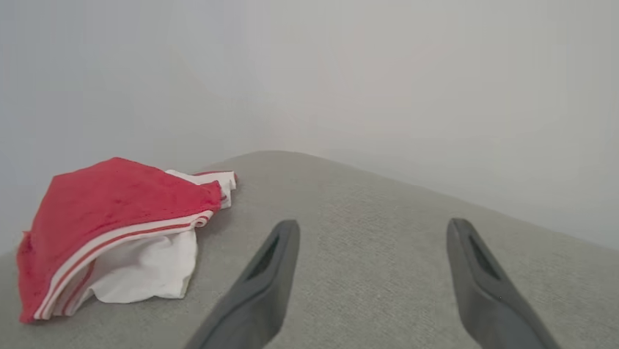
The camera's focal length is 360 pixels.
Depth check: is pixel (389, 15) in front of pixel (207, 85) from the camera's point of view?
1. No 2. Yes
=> 2.
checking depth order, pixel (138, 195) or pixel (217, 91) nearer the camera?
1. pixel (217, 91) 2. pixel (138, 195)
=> 2.
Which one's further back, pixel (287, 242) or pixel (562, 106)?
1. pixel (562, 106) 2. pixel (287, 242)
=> 1.
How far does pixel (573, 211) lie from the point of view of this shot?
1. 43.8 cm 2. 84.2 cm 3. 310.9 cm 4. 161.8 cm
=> 1.
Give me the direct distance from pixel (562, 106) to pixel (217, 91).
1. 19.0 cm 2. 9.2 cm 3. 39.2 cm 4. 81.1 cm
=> 4.
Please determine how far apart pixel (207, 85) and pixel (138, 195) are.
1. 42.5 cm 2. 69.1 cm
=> 2.
